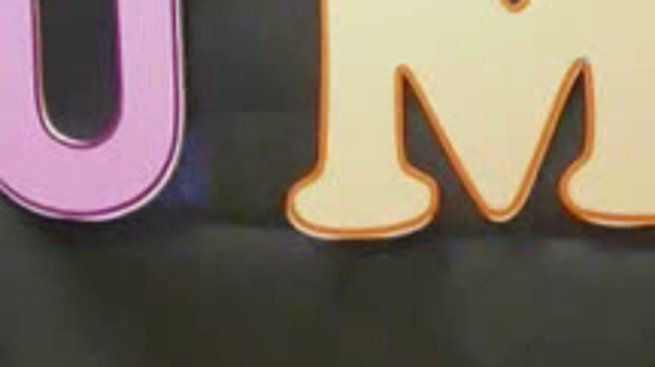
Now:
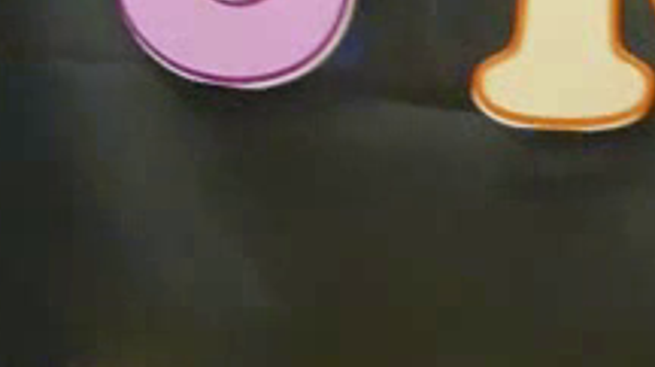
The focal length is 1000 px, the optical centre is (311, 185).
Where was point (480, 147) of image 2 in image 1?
[294, 257]
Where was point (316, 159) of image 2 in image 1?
[156, 277]
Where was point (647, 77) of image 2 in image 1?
[431, 188]
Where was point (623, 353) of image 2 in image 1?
out of view
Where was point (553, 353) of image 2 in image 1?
out of view
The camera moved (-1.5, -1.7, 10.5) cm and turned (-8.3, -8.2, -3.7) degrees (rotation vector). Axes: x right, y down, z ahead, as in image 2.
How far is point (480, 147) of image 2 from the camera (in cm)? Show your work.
In image 1: (294, 257)
Lens distortion: too large to triangulate
Estimated depth ≈ 66.1 cm
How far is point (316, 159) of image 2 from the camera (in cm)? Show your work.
In image 1: (156, 277)
Lens distortion: too large to triangulate
Estimated depth ≈ 73.3 cm
